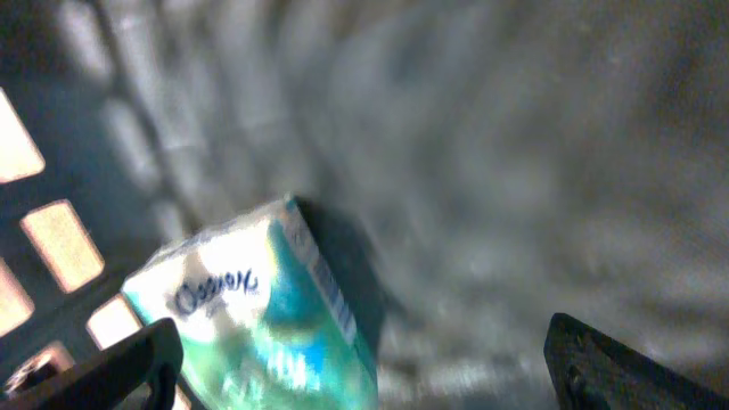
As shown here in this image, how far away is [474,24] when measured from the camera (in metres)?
0.10

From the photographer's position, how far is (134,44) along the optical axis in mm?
108

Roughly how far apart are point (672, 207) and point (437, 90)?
0.08 metres

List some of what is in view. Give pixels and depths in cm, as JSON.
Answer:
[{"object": "blue-and-white tissue pack", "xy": [252, 308], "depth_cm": 10.6}]

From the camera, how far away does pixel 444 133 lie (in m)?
0.11

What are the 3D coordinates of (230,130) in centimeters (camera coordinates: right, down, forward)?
(-4.2, -2.4, 11.5)

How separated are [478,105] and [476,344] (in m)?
0.08

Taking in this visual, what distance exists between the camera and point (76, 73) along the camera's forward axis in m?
0.11

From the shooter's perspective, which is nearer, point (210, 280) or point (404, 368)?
point (210, 280)

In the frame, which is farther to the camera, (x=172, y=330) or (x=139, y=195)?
(x=139, y=195)

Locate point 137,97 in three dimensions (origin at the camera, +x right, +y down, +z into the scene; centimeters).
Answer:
(-7.1, -3.4, 11.4)

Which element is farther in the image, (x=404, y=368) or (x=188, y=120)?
(x=404, y=368)

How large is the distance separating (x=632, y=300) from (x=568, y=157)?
54 millimetres

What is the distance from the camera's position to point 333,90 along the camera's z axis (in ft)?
0.35

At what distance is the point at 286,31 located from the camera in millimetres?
103

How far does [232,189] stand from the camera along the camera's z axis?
12.2 centimetres

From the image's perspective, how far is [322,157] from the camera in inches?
4.52

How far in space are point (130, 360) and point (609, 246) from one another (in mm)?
131
